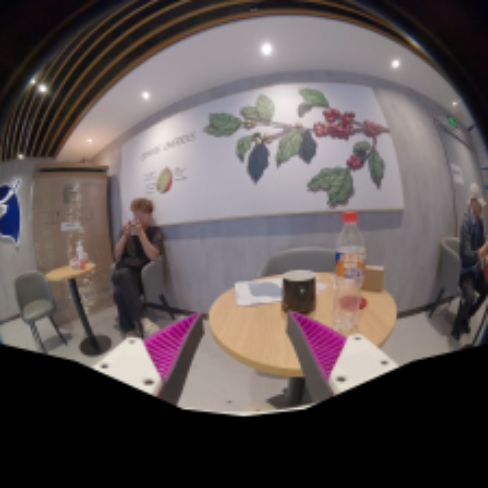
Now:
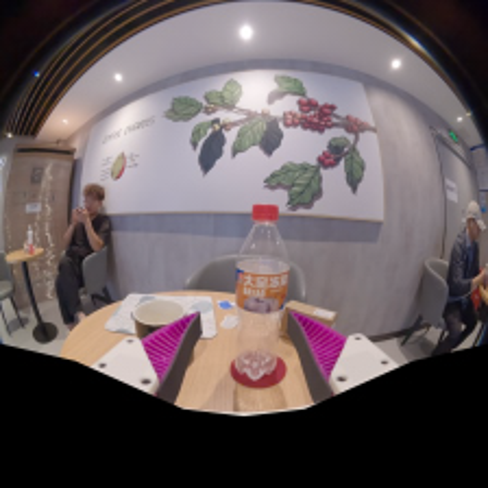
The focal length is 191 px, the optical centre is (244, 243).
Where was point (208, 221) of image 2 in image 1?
[261, 223]
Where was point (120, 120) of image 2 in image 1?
[156, 137]
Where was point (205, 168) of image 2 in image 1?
[255, 178]
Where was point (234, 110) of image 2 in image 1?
[271, 124]
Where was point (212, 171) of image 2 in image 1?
[261, 179]
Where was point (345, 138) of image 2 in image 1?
[366, 142]
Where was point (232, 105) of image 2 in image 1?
[268, 120]
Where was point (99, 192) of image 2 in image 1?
[148, 206]
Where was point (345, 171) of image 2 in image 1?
[369, 170]
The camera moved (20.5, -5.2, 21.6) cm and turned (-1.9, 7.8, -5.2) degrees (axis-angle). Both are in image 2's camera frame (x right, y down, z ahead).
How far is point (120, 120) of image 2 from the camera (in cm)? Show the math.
Same point in image 1: (156, 137)
Lens distortion: too large to triangulate
Depth by eye ≈ 133.1 cm
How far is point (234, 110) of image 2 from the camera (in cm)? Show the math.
Same point in image 1: (271, 124)
Lens distortion: too large to triangulate
Depth by eye ≈ 115.1 cm
